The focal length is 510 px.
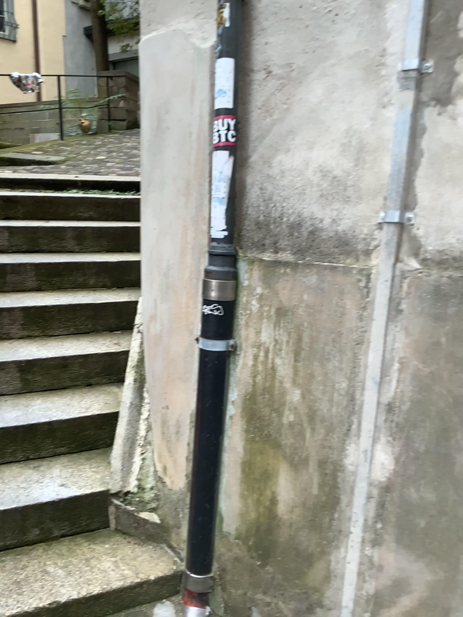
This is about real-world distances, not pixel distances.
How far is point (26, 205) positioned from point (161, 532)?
249 centimetres

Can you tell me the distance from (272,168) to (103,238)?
1.97 m

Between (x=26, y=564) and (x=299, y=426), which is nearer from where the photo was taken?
(x=299, y=426)

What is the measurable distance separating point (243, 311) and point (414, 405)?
607 millimetres

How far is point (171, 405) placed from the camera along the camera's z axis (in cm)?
190

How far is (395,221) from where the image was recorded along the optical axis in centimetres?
141

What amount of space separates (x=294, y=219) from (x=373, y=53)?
51cm

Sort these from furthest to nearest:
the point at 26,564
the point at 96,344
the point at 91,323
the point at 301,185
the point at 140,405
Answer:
1. the point at 91,323
2. the point at 96,344
3. the point at 140,405
4. the point at 26,564
5. the point at 301,185

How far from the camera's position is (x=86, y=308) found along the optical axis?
2926mm

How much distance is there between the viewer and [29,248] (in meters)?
3.22

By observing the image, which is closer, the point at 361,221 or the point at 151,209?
the point at 361,221

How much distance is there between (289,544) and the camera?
1.63 metres

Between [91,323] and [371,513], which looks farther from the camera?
[91,323]

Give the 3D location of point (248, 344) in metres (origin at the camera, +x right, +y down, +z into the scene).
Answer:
(0.06, 0.14, 1.69)

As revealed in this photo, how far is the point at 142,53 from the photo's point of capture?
1.94 meters

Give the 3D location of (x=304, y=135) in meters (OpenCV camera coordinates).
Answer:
(0.23, -0.51, 1.58)

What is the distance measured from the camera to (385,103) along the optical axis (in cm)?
140

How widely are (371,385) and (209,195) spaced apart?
78 centimetres

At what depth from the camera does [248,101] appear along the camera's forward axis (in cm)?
169

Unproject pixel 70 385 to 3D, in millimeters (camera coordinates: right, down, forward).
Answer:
(-793, 415, 2527)

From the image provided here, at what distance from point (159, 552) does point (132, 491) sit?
254mm

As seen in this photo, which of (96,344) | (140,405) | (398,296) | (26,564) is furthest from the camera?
(96,344)

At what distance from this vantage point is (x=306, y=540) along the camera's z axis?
159 centimetres
